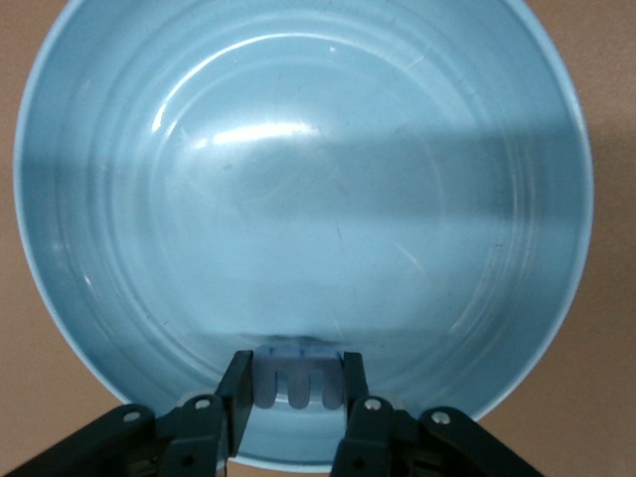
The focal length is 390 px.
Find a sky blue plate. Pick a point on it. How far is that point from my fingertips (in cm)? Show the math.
Where the fingertips would meet: at (297, 388), depth ≈ 16.4 cm
Sky blue plate: at (297, 178), depth ≈ 14.9 cm
Ahead = object depth − fingertip depth = 14.9 − 16.4 = -1.5 cm
Right of the fingertips ≈ 0.1 cm
Down from the fingertips ≈ -8.7 cm
Total distance = √(ahead² + right² + down²) = √((-1.5)² + 0.1² + (-8.7)²) = 8.8 cm
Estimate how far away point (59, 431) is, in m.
0.201
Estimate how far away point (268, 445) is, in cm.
16.4
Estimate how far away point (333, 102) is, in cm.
14.1
